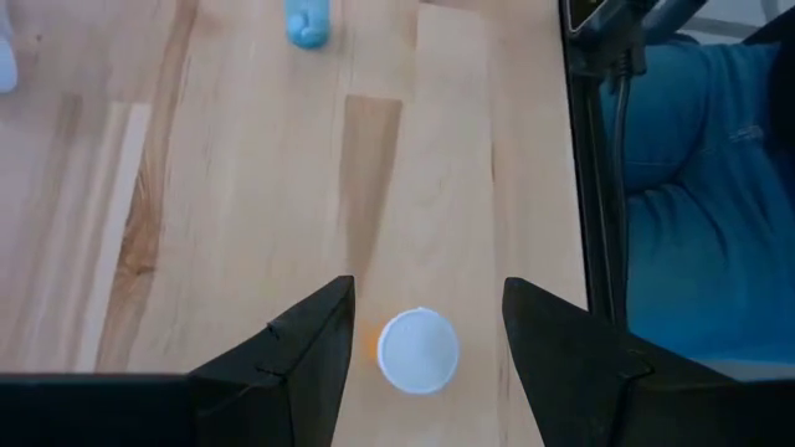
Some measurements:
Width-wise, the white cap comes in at 0.028 meters.
